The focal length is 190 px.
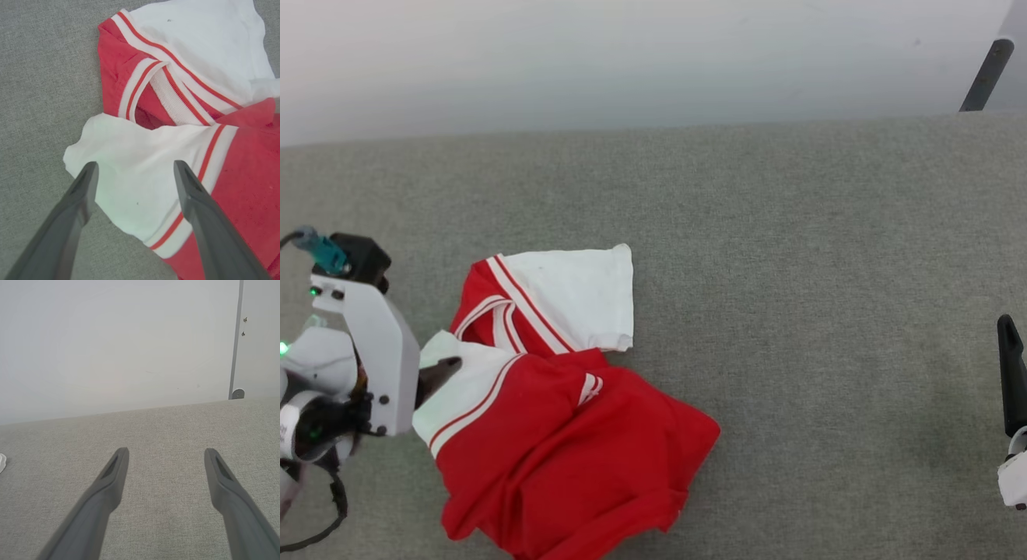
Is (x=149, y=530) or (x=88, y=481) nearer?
(x=149, y=530)

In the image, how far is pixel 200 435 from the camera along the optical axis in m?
0.320

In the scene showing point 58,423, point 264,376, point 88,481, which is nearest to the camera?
point 88,481

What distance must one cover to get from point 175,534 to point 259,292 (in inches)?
24.57

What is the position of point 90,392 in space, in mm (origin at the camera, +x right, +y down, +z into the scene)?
(-154, -87, 630)

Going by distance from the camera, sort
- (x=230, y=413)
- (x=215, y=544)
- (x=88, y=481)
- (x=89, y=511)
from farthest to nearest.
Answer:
(x=230, y=413) > (x=88, y=481) > (x=215, y=544) > (x=89, y=511)

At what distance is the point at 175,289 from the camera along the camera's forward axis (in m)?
0.454

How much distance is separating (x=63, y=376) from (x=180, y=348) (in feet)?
1.155

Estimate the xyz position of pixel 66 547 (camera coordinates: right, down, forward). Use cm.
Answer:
(-2.3, 4.0, 6.3)

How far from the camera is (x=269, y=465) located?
0.248 meters

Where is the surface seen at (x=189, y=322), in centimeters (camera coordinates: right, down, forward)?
(12.9, -25.8, 49.5)

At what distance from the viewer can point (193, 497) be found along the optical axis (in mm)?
233

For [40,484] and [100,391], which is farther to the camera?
[100,391]

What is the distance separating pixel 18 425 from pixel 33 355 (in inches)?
8.07

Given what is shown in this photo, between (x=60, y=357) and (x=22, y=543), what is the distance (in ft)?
1.543

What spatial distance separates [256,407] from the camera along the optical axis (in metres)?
0.376

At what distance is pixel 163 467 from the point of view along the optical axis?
278 millimetres

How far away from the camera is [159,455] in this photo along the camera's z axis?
0.976 feet

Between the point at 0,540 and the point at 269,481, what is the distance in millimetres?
335

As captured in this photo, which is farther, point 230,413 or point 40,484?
point 230,413

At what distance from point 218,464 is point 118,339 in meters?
0.514

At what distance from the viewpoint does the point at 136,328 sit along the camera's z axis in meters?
0.512

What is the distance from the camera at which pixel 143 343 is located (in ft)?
1.754
